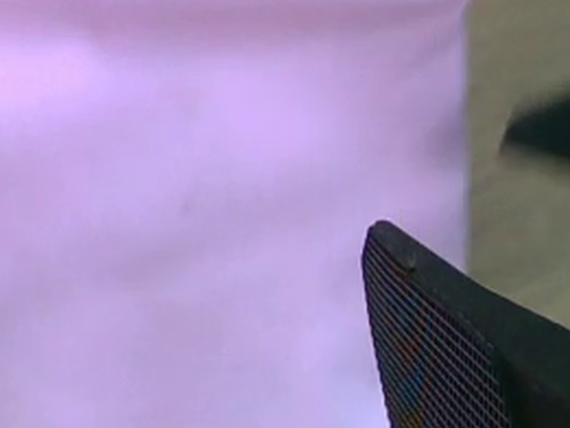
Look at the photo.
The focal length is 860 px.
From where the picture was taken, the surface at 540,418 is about 8 cm away.
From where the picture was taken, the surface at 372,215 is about 31 cm away.
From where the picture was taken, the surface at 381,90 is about 30 cm away.
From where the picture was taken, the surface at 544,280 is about 38 cm away.
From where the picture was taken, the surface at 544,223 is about 39 cm away.
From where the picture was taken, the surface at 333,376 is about 30 cm away.
